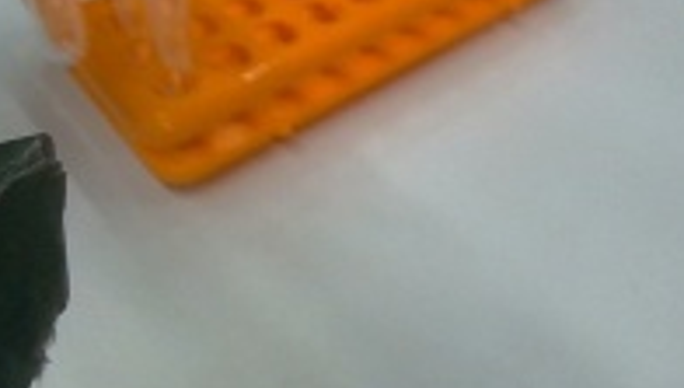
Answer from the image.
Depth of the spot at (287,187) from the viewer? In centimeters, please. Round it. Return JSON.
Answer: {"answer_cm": 31}
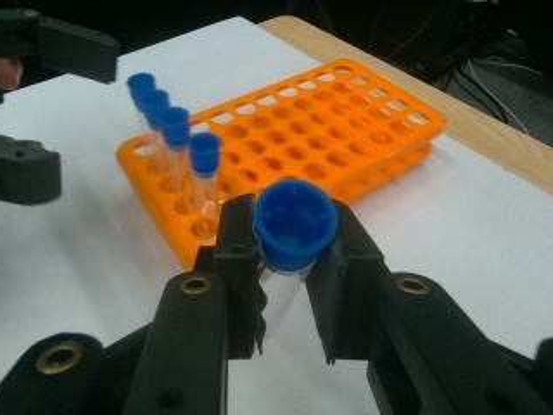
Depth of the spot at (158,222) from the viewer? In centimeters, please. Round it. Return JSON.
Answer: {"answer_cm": 24}
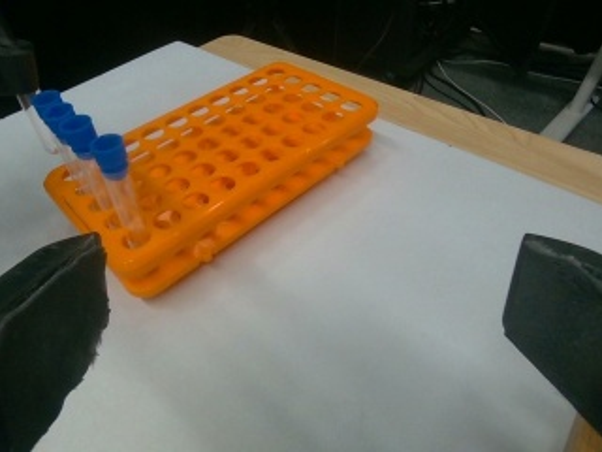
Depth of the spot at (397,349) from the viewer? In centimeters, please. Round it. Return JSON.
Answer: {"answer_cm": 24}
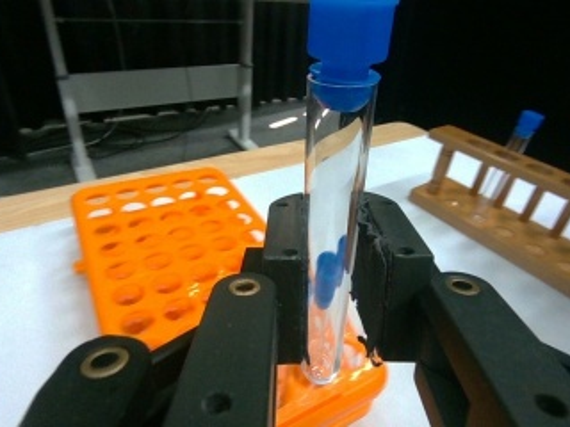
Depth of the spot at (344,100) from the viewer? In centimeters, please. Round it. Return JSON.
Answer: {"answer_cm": 7}
